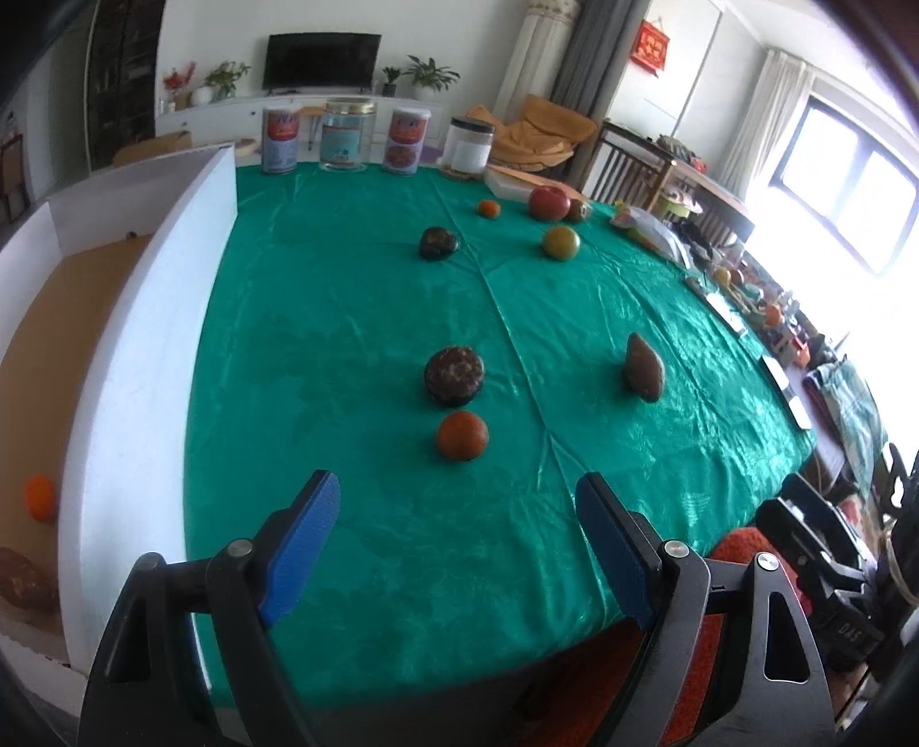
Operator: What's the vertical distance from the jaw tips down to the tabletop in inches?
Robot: 3.2 inches
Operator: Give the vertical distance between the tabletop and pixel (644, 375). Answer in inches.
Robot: 1.0 inches
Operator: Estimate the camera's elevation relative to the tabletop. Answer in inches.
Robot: 7.9 inches
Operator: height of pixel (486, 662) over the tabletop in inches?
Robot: 0.0 inches
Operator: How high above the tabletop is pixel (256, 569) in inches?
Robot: 4.5 inches
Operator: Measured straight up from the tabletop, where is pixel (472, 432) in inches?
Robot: 0.9 inches
